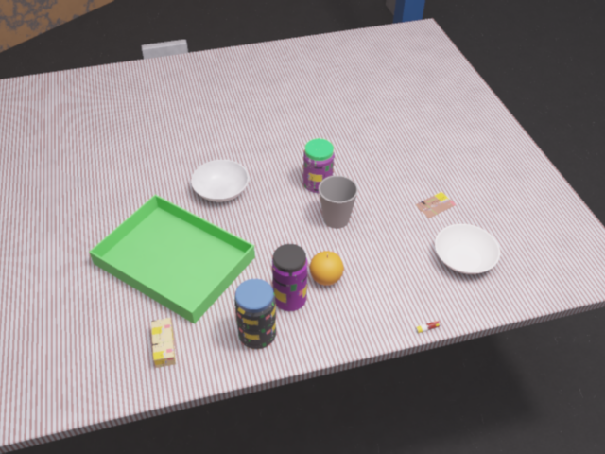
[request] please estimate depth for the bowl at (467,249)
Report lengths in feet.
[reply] 4.6 ft
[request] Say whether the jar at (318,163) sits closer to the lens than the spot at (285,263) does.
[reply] Nope
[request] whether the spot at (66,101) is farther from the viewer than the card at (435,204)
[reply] Yep
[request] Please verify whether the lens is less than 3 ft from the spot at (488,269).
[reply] Nope
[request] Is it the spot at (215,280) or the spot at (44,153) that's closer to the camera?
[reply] The spot at (215,280)
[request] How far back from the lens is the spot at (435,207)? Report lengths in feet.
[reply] 4.9 ft
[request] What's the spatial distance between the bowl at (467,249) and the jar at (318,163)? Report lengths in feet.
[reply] 1.3 ft
